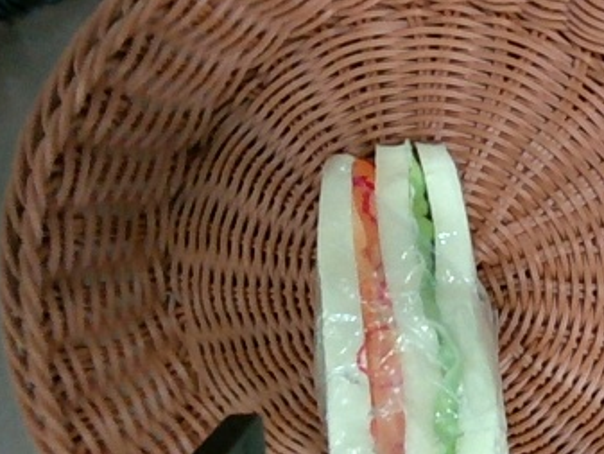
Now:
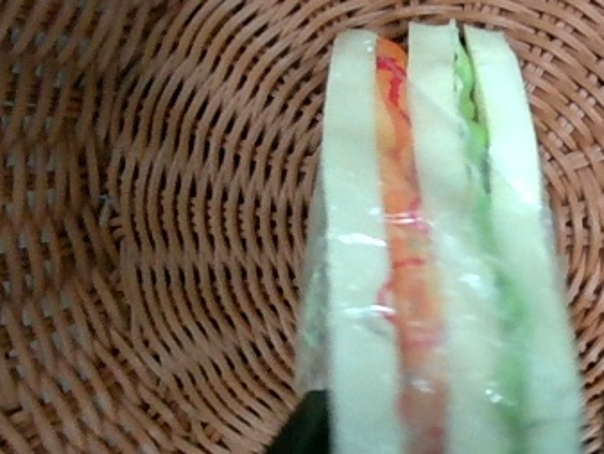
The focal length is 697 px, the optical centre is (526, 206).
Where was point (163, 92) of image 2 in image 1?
[204, 210]
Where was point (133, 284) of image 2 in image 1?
[198, 356]
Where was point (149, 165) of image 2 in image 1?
[200, 266]
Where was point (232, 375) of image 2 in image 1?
[278, 416]
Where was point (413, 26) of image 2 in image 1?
[379, 148]
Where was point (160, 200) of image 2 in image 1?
[211, 291]
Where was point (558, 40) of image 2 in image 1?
[490, 141]
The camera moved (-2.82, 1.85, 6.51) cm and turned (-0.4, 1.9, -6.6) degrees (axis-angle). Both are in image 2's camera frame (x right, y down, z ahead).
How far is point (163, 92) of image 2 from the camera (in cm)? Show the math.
Match in image 1: (204, 210)
Lens distortion: small
With the camera's turn undone = (204, 210) rotated by (0.4, -1.9, 6.6) degrees = (177, 166)
Disparity in y = 166 - 92 = 74 px
Pixels from centre = 166 - 206 = -40 px
Depth = (focal length · move down - pixels from centre · move ahead) / disparity = (697 · 1.85 - (-40) · 6.51) / 74 = (1289.45 - (-260.4)) / 74 = 1549.85 / 74 = 20.9 cm
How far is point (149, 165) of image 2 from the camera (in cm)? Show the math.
Match in image 1: (200, 266)
Lens distortion: small
With the camera's turn undone = (200, 266) rotated by (0.4, -1.9, 6.6) degrees = (167, 222)
Disparity in y = 222 - 165 = 57 px
Pixels from centre = 222 - 206 = 16 px
Depth = (focal length · move down - pixels from centre · move ahead) / disparity = (697 · 1.85 - 16 · 6.51) / 57 = (1289.45 - 104.16) / 57 = 1185.29 / 57 = 20.8 cm
